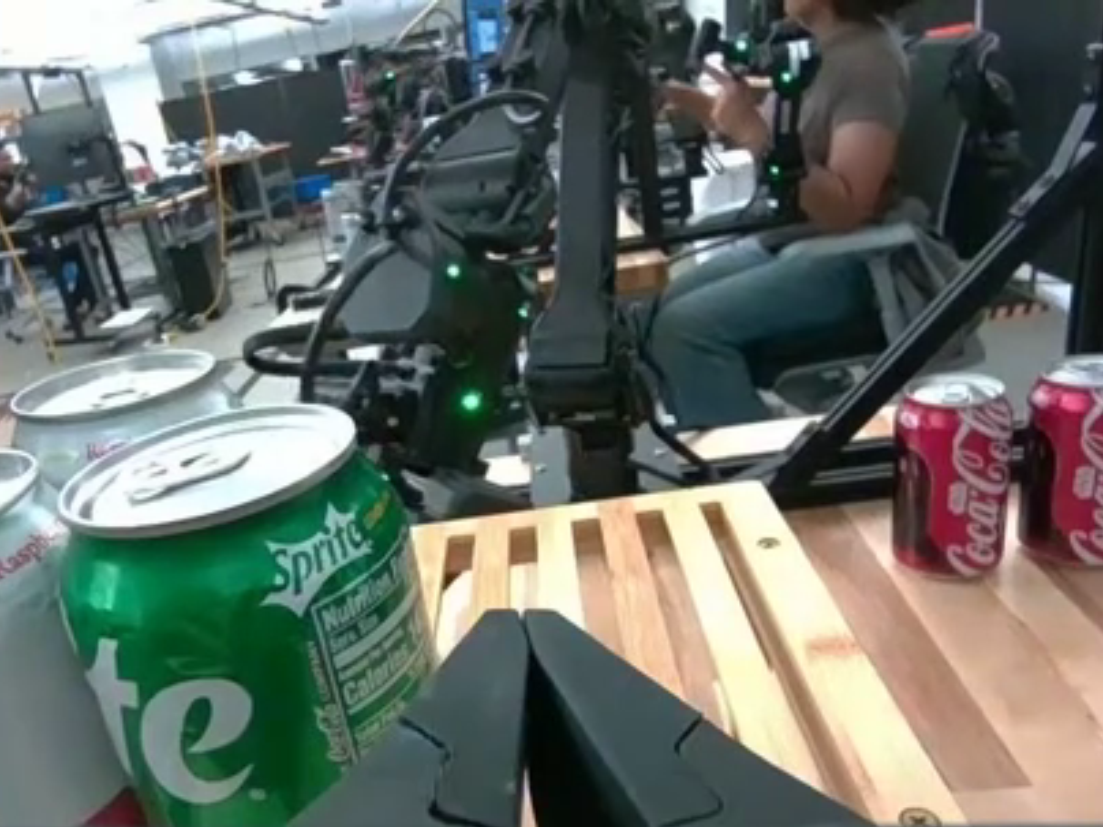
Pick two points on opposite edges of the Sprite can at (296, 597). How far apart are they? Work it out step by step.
Real size ~ 5.9 cm
Opposite edges: (91, 682), (414, 549)
Size in the image = sqrt((414 - 91)**2 + (682 - 549)**2) = 349 px
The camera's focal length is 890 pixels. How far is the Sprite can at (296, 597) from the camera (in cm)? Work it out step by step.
Depth = focal length * real size / size in the image = 890 * 5.9 / 349 = 15.0 cm
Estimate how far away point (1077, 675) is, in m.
0.476
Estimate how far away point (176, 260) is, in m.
5.122
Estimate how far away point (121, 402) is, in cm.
22.3
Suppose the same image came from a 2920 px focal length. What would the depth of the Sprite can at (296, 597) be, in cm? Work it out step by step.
Depth = focal length * real size / size in the image = 2920 * 5.9 / 349 = 49.4 cm
